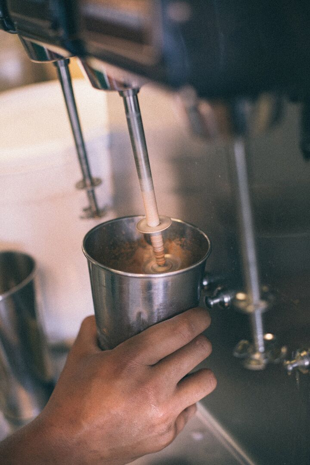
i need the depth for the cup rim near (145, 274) 0.564 m
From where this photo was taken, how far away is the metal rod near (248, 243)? 0.510 m
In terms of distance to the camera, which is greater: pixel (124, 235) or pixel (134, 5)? Pixel (124, 235)
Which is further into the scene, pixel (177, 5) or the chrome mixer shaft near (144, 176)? The chrome mixer shaft near (144, 176)
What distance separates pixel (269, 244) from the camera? 0.584 m
